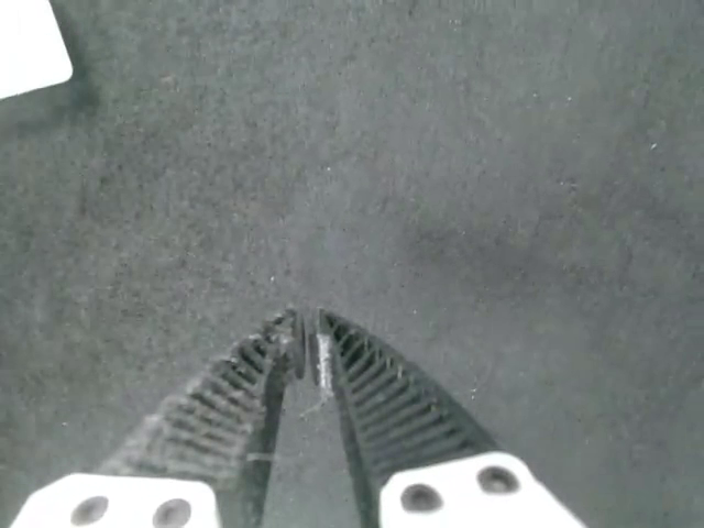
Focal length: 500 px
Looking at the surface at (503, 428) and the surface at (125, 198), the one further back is the surface at (503, 428).
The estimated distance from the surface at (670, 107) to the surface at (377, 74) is 10.3 centimetres.
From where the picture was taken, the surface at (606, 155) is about 17.6 centimetres away.
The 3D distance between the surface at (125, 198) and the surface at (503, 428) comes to 16.1 centimetres.
